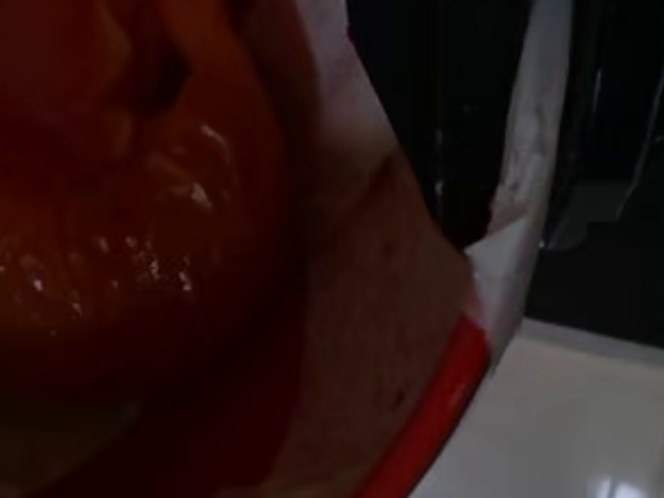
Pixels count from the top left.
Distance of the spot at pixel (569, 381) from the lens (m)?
0.717 metres or so.
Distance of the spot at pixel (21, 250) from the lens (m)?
0.192 metres or so.
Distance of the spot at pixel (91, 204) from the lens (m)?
0.193 metres or so.
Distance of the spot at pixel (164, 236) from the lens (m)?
0.193 metres or so.
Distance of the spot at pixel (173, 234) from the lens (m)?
0.193 metres or so.
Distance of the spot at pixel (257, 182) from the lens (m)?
0.199 metres or so.
